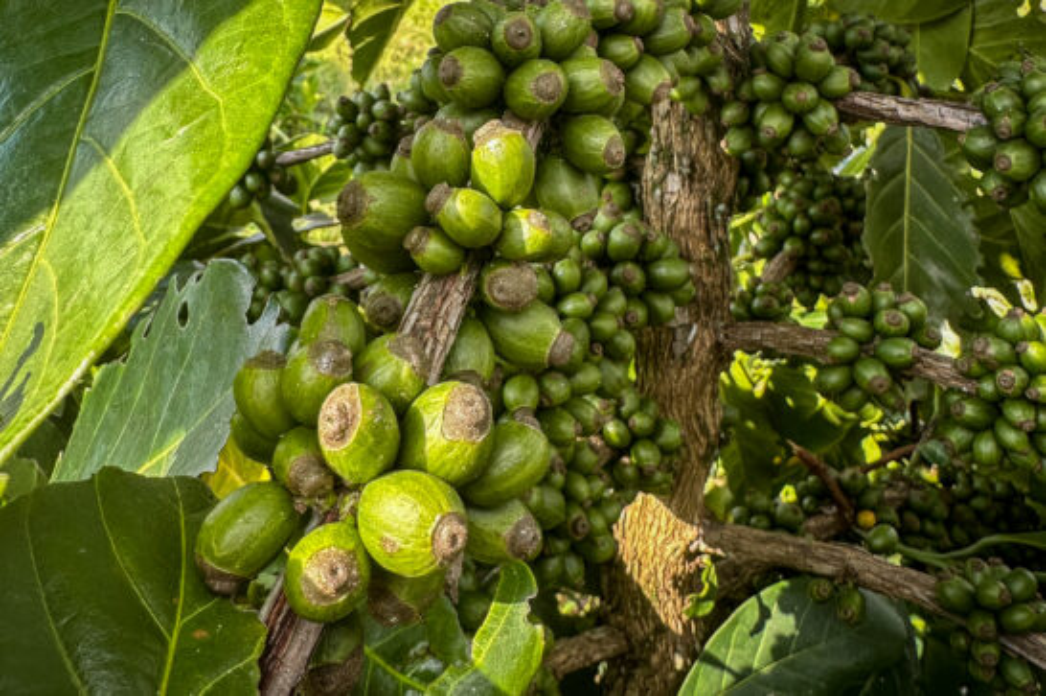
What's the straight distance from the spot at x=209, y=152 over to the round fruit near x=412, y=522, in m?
0.051m
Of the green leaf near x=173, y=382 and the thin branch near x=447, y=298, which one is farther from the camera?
the green leaf
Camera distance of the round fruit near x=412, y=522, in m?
0.164m
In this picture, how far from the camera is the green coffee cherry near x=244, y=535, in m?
0.172m
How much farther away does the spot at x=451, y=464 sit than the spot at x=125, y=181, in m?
0.027m
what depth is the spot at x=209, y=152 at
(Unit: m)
0.149m
